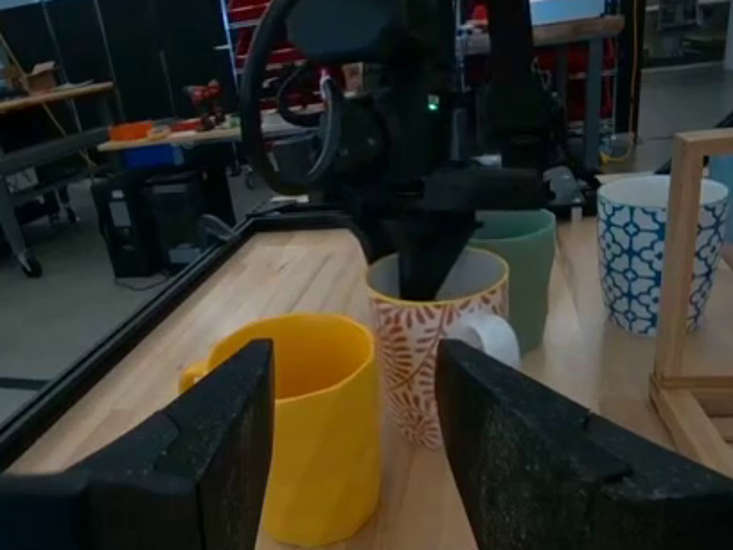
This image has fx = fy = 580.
From where the picture was taken, the surface at (471, 301) is about 31.7 centimeters away.
By my estimate, the surface at (196, 448) is 6.4 centimeters from the camera.
Of the surface at (164, 142) and the surface at (712, 44), the shallower in depth is the surface at (164, 142).
Measured from the camera, the closer of the surface at (180, 455) and the surface at (518, 281) is the surface at (180, 455).
Measured from the camera, the surface at (633, 387) is 39.8 centimeters away.
The real-world distance between the surface at (633, 387) and the surface at (518, 281) is approximately 10.0 centimeters.
